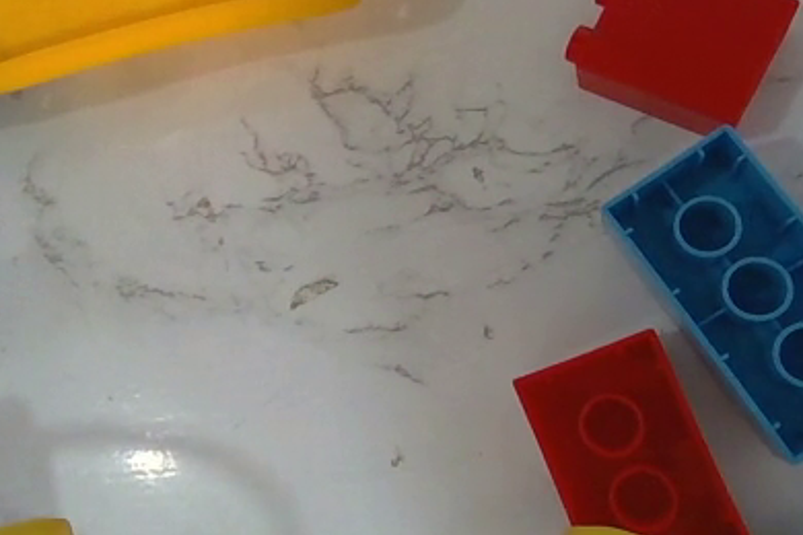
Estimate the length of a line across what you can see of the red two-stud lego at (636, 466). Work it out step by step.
True size ≈ 3.1 cm
Edges: (561, 499), (703, 438)
Apparent size = √((703 - 561)² + (499 - 438)²) = 155 px
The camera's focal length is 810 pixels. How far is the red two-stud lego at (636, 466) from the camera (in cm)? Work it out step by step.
Depth = focal length · true size / apparent size = 810 · 3.1 / 155 = 16.2 cm
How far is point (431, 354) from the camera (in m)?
0.209
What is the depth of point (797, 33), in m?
0.190
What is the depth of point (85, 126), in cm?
25.9
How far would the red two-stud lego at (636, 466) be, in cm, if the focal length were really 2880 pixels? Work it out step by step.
Depth = focal length · true size / apparent size = 2880 · 3.1 / 155 = 57.6 cm
